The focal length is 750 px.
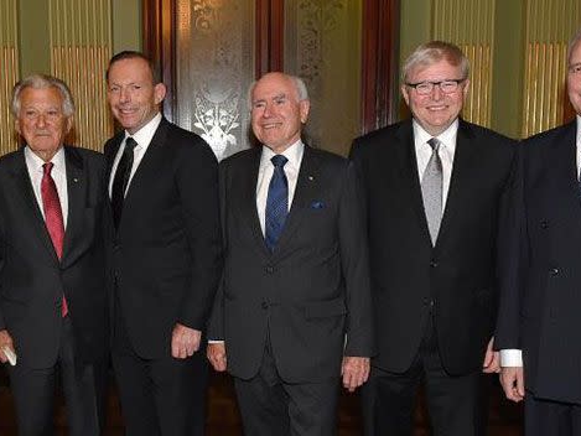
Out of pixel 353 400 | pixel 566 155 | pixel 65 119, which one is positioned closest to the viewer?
pixel 566 155

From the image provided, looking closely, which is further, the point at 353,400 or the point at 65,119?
the point at 353,400

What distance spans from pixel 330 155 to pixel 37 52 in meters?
4.11

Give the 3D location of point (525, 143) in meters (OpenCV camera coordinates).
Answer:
(0.75, -0.24, 2.44)

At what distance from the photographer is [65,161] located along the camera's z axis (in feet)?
8.95

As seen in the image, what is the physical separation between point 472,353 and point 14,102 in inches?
72.1

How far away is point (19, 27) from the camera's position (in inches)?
231

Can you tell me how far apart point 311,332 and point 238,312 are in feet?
0.84

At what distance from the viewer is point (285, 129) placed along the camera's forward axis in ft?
8.33

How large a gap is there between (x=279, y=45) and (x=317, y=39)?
0.33 meters

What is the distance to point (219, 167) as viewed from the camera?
2.72m

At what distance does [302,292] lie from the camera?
251 centimetres

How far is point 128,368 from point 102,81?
11.5 ft

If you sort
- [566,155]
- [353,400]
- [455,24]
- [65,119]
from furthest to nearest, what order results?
1. [455,24]
2. [353,400]
3. [65,119]
4. [566,155]

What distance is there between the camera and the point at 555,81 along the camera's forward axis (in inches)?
231

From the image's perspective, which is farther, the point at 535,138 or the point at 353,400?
the point at 353,400

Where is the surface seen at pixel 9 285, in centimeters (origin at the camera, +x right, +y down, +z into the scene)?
(-100, 24, 266)

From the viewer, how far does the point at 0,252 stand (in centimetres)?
269

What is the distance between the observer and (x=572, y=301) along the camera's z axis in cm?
224

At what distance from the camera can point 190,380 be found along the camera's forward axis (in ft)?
9.04

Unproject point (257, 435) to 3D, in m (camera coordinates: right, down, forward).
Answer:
(-0.12, 0.75, 2.61)

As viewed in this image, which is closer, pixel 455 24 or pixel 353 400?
pixel 353 400

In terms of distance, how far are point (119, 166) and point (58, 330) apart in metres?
0.63
